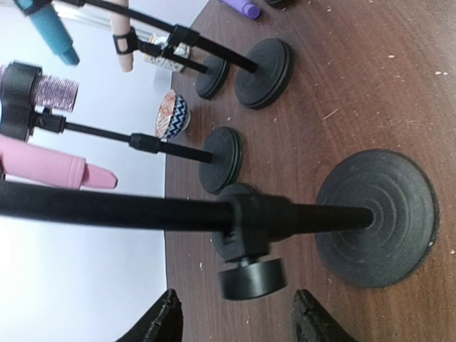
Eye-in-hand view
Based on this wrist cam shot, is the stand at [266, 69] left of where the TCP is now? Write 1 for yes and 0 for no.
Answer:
0
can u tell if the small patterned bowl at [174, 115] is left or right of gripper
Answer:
left
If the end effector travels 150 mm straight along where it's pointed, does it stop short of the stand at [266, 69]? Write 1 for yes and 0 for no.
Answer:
1
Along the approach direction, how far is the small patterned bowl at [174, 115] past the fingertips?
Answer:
about 41.7 cm
